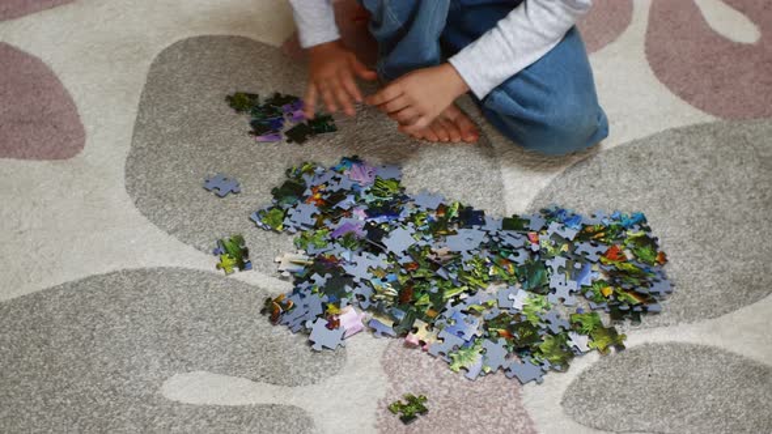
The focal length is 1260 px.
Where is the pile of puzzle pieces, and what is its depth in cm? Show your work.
Position in the image: (456, 271)
Opposite edges: (251, 216), (660, 306)
Size in pixels = √((660 − 251)² + (306 − 216)²) = 419 px
Actual size ≈ 51.0 cm
Distance = focal length × actual size ÷ size in pixels = 1260 × 51.0 ÷ 419 = 153.4 cm
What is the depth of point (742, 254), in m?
1.603
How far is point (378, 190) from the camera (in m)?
1.606
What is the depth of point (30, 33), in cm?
179.3
